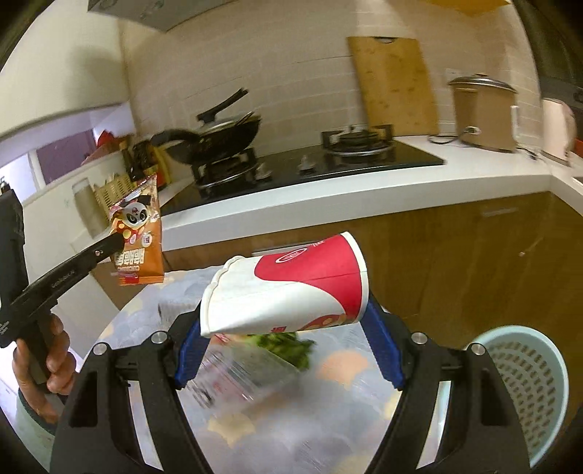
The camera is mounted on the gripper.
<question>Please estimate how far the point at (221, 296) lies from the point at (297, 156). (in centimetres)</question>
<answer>~62.1cm</answer>
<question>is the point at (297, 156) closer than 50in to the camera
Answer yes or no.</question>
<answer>yes</answer>
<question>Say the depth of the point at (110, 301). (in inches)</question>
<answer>~23.6in</answer>
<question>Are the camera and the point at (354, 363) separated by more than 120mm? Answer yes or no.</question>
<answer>yes</answer>
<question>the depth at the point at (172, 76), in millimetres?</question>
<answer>~704mm</answer>
